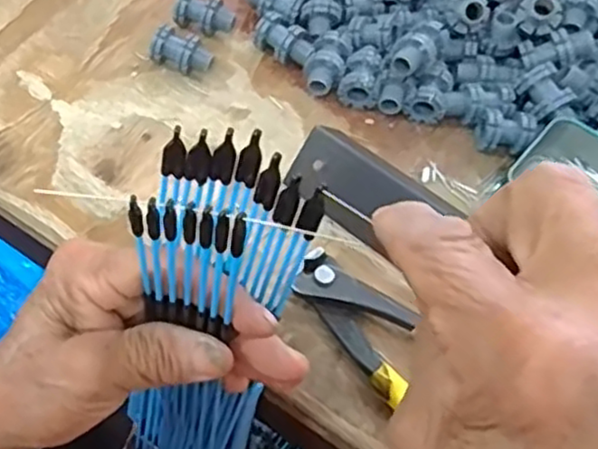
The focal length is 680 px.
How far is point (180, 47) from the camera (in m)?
0.400
